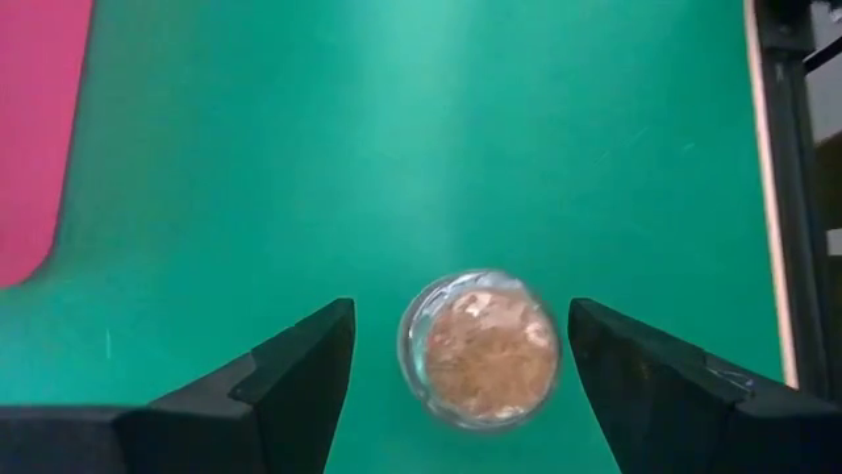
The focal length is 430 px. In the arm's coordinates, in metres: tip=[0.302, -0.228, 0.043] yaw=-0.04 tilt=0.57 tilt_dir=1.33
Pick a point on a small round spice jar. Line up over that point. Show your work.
Small round spice jar: pixel (480, 349)
Going straight down, the gripper lands at: (464, 315)
Offset right in the image ≈ 0.000 m
Offset up in the image ≈ -0.009 m
Image right, in the arm's axes = (cos(yaw), sin(yaw)) = (cos(-0.04), sin(-0.04)) = (0.999, -0.040)
Image up, in the arm's axes = (-sin(yaw), cos(yaw)) = (0.040, 0.999)
Move = offset right × image right + offset up × image up = 0.000 × (0.999, -0.040) + (-0.009) × (0.040, 0.999) = (0.000, -0.009) m
New position = tip + move = (0.302, -0.228) + (0.000, -0.009) = (0.302, -0.237) m
Length of the move = √(0.000² + (-0.009)²) = 0.009 m
Lined up to begin with (within 0.02 m)? 0.009 < 0.02, so yes
